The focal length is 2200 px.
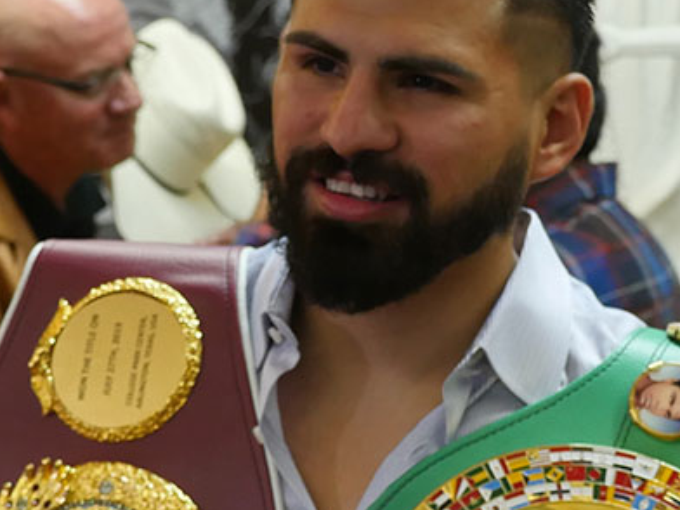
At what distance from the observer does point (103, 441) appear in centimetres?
204

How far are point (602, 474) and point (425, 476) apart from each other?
0.15 metres

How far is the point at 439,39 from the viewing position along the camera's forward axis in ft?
6.32

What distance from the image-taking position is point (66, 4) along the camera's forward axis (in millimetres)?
4030

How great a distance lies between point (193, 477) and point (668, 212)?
1851 mm

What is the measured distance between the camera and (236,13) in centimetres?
537

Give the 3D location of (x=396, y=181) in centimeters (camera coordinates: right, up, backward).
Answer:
(5, 6, -191)

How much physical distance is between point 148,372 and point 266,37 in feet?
11.2

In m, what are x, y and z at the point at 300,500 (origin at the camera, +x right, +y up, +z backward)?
(-0.03, -0.22, -1.98)

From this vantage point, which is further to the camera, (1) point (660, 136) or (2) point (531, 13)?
(1) point (660, 136)

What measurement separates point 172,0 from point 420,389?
3.35m

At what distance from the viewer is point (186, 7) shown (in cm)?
529

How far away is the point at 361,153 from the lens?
1.91 m

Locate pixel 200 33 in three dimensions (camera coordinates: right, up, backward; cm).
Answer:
(-33, 52, -531)

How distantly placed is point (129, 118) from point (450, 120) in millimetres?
2254

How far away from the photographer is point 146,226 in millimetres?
4702

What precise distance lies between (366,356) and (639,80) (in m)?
1.77

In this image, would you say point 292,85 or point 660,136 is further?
point 660,136

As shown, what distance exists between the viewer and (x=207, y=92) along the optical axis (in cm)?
481

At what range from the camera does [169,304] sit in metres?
2.08
